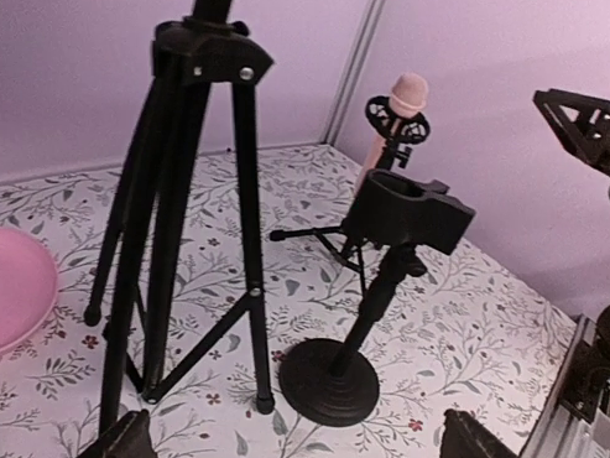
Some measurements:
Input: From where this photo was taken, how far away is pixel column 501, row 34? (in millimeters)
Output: around 724 mm
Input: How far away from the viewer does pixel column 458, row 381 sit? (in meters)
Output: around 0.484 m
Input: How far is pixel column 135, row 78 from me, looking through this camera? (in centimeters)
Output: around 61.4 cm
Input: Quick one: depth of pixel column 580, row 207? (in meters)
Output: around 0.695 m
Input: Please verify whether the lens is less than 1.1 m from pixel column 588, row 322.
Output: yep
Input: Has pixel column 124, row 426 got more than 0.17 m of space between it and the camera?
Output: nope
